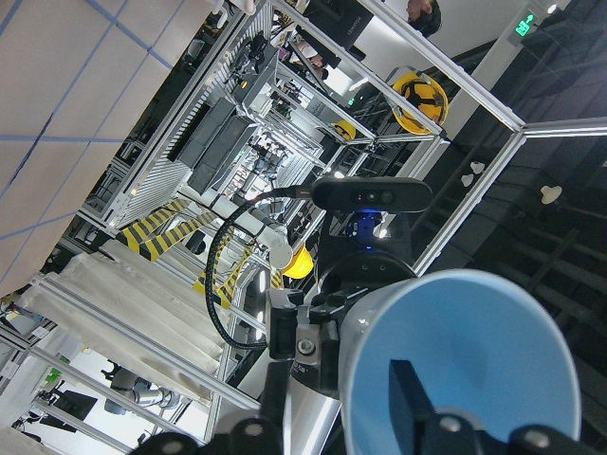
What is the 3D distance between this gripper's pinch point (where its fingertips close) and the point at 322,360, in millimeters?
37

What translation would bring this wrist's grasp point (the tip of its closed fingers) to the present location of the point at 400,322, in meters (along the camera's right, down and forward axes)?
(0.031, -0.014, 0.043)

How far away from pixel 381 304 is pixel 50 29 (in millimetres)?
639

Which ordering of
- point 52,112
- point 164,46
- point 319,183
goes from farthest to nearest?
1. point 164,46
2. point 52,112
3. point 319,183

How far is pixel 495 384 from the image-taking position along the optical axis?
0.18 meters

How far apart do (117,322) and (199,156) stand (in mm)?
1020

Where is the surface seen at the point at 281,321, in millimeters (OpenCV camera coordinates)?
(-13, 48, 228)

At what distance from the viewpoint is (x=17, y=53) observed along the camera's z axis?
1.835ft

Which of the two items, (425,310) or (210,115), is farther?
(210,115)

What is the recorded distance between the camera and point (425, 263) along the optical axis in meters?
1.52

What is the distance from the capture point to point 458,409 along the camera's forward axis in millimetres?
189

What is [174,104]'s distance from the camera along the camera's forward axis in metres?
1.73

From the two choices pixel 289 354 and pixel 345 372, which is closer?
pixel 345 372

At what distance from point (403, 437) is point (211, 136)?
7.206 ft

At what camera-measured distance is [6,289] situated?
3.708 feet

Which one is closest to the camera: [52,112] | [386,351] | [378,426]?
[378,426]

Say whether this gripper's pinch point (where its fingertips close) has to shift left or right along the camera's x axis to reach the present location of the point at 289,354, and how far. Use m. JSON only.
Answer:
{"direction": "left", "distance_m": 0.021}

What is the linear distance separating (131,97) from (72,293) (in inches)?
27.93

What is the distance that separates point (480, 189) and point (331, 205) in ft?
4.11

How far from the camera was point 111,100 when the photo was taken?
952 millimetres

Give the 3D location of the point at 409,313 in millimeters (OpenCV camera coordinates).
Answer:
(47, 38, 200)

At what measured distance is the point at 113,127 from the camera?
1079 millimetres

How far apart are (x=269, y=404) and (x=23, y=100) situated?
69.3cm

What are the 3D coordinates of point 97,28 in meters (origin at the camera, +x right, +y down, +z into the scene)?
(-0.333, -0.320, 0.700)

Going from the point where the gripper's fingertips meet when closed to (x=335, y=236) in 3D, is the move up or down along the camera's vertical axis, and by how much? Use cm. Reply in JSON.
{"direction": "up", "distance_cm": 5.2}

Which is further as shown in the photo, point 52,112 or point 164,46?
point 164,46

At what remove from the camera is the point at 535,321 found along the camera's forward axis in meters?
0.17
